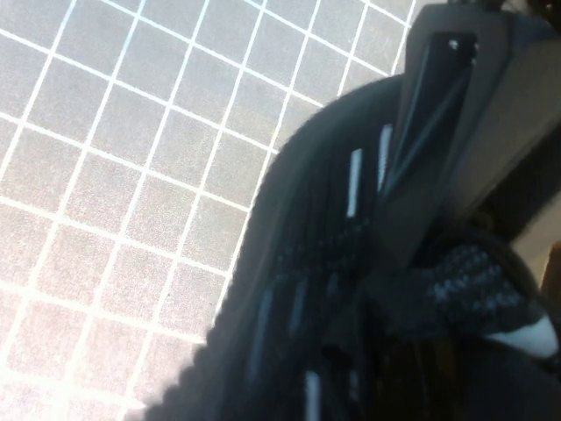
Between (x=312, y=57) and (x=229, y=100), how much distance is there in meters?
0.079

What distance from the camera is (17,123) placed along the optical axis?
32.6cm

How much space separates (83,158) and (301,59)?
0.178 m

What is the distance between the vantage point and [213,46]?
1.242 ft

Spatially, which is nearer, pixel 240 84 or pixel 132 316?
pixel 132 316

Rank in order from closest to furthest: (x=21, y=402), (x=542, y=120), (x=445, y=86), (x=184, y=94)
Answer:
(x=542, y=120) → (x=445, y=86) → (x=21, y=402) → (x=184, y=94)

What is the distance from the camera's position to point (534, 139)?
0.117m

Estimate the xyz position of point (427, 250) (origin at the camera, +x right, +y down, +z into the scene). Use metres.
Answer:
(0.037, 0.008, 0.126)

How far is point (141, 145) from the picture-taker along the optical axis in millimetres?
354

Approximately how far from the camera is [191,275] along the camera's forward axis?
0.360 m

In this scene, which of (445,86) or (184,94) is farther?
(184,94)

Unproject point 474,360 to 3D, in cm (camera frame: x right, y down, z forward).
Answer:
(3.0, 2.1, 7.9)

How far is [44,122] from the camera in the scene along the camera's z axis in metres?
0.332

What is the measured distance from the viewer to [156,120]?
35.9 cm

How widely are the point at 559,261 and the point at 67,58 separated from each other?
1.268ft

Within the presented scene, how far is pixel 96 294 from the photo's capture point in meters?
0.336

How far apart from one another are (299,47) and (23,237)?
0.777 ft

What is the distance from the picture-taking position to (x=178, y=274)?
0.356 meters

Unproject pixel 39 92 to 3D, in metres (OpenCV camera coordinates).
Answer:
(-0.146, -0.078, 0.332)

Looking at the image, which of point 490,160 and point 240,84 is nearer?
point 490,160

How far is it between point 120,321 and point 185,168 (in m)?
0.110

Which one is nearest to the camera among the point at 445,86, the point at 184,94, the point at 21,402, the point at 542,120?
the point at 542,120

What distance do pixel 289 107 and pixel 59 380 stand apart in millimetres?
243
